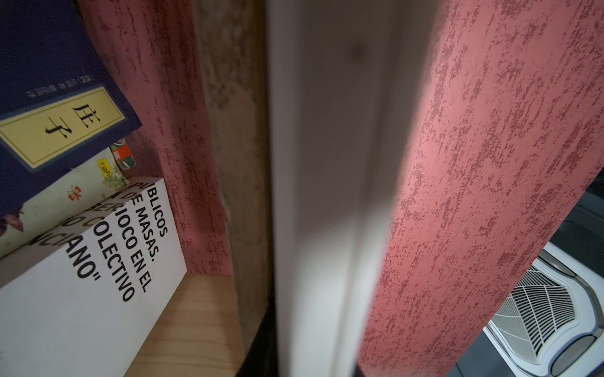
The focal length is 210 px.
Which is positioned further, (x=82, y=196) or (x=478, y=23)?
(x=478, y=23)

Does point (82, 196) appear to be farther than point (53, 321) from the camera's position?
Yes

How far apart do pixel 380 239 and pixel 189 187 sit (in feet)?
1.291

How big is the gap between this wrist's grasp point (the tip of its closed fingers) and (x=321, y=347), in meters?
0.034

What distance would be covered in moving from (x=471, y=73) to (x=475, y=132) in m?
0.082

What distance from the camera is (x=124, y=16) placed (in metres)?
0.269

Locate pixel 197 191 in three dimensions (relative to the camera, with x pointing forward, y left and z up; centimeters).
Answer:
(38.2, 18.6, -0.7)

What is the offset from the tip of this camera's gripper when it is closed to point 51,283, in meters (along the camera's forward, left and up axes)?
(0.063, 0.187, -0.018)

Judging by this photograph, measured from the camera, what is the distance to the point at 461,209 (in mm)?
379

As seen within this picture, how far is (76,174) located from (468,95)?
1.548 feet

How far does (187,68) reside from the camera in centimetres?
29.4

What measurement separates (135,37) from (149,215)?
0.221m

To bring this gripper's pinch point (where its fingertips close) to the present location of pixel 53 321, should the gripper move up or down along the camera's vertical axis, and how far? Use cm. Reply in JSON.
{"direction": "down", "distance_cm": 4.6}

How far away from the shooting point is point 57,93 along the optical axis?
168mm

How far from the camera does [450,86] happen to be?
0.961ft

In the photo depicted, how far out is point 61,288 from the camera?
0.165m

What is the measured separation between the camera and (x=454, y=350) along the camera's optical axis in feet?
1.969

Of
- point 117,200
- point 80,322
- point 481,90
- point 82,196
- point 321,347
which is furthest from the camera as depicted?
point 481,90

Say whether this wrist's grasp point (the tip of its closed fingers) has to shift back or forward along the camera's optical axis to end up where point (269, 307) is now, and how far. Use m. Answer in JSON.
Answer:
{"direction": "back", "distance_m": 0.022}

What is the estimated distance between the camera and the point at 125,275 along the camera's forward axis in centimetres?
22.7

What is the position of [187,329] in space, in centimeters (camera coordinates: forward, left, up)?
(28.6, 15.2, -18.0)

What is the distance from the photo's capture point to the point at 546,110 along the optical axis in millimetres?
304

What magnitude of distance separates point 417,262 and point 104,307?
494mm

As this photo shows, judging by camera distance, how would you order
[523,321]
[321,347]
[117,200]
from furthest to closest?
1. [523,321]
2. [117,200]
3. [321,347]

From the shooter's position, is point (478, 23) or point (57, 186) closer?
point (57, 186)

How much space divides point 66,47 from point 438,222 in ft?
1.735

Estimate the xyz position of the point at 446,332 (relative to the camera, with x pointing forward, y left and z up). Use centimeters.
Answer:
(55.9, -38.7, -36.2)
